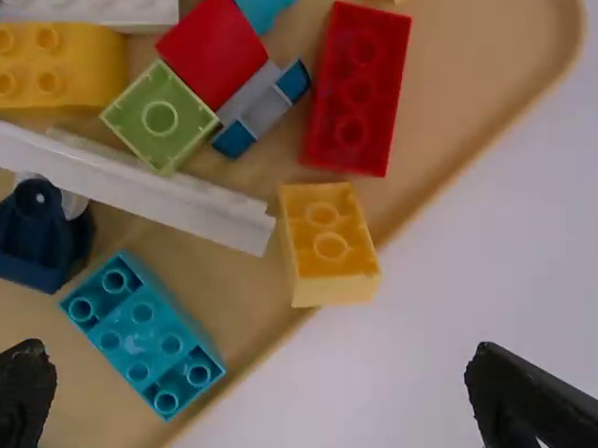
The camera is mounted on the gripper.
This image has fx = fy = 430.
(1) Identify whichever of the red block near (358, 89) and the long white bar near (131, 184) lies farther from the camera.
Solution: the red block
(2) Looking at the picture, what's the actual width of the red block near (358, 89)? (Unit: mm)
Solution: ~34 mm
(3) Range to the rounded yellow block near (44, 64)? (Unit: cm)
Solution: ~16.1 cm
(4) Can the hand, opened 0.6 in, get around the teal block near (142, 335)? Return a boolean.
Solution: false
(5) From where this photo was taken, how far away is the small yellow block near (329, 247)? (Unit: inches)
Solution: ~6.4 in
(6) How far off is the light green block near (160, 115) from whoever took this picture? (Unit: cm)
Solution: ~16.4 cm
